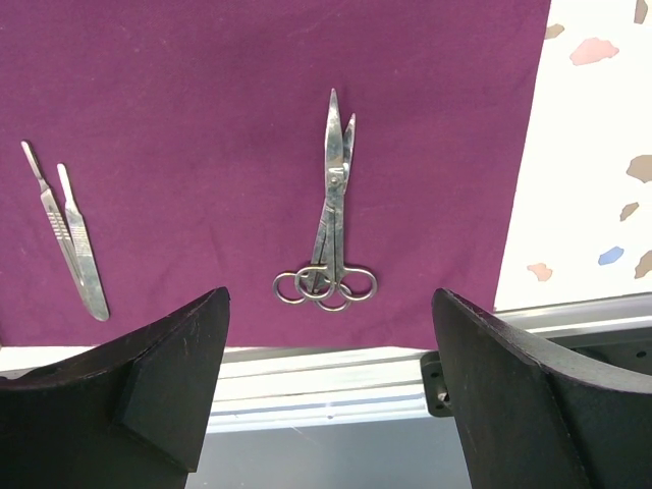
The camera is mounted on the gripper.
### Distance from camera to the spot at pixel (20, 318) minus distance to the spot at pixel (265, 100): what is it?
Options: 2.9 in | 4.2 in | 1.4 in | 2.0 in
4.2 in

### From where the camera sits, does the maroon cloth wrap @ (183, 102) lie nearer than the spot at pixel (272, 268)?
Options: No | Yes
Yes

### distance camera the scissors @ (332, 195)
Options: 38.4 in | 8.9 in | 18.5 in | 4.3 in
8.9 in

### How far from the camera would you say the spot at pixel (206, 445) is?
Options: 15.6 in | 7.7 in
15.6 in

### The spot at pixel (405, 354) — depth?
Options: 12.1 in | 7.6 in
12.1 in

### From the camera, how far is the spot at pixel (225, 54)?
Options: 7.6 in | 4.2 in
7.6 in

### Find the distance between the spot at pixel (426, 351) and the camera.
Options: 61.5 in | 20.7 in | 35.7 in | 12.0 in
12.0 in

